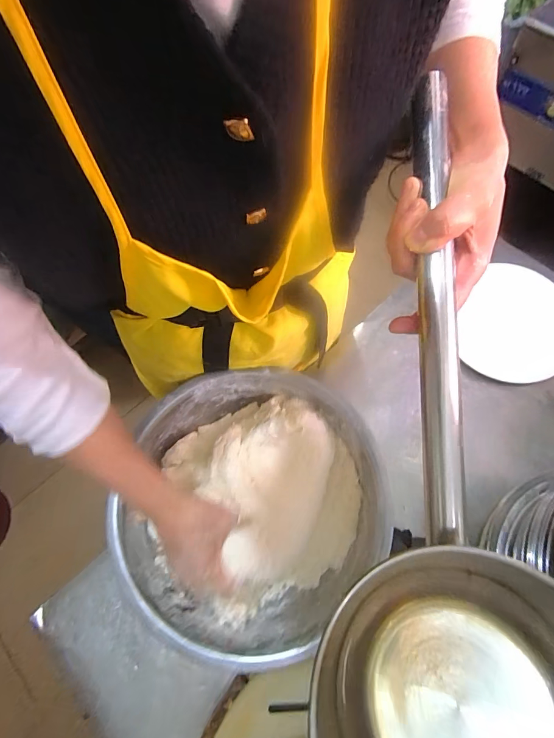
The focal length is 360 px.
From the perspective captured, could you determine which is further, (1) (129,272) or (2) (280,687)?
(2) (280,687)

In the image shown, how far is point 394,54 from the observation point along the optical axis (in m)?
0.210

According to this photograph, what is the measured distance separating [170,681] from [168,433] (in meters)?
0.316

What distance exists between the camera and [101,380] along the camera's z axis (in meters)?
0.332

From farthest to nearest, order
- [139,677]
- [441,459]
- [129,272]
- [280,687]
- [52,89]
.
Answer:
1. [139,677]
2. [280,687]
3. [129,272]
4. [441,459]
5. [52,89]

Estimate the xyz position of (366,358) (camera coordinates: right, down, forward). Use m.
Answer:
(0.155, -0.018, 0.628)

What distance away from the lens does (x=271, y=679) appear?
38.9cm

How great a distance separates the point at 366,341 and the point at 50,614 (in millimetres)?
625

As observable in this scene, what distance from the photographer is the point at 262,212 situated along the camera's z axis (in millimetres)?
243

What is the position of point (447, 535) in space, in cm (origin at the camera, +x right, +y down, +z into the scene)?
(10.6, 10.4, 22.6)

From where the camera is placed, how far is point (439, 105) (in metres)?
0.260

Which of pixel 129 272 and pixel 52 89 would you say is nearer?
pixel 52 89

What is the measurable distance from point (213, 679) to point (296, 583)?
155 millimetres

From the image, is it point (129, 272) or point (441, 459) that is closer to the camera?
point (441, 459)

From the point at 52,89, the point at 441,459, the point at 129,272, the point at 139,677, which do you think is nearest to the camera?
the point at 52,89

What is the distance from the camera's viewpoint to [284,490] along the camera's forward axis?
466 millimetres

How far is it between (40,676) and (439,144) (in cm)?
177.8

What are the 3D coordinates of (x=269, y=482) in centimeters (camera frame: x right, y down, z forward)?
(-1.0, 15.0, 48.1)

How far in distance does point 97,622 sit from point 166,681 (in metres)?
0.121

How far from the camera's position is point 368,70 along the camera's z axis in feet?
0.683

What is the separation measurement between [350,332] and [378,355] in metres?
0.065

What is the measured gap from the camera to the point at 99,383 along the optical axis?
1.083 feet

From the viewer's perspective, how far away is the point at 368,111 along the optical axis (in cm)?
22.9
